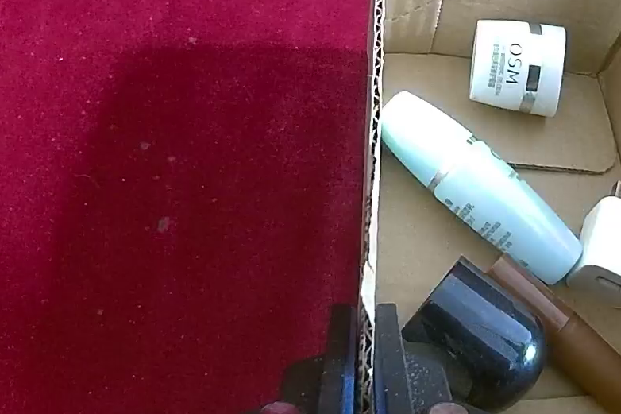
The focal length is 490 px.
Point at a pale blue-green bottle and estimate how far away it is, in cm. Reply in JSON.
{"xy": [475, 188], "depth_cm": 17.7}
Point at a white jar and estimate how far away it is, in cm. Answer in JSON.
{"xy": [518, 71], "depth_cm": 20.5}
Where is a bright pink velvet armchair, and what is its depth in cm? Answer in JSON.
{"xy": [90, 160], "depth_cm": 21.2}
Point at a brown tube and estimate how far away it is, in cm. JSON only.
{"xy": [574, 339], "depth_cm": 16.0}
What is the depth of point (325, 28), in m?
0.255
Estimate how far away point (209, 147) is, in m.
0.217
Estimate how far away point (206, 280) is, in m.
0.188
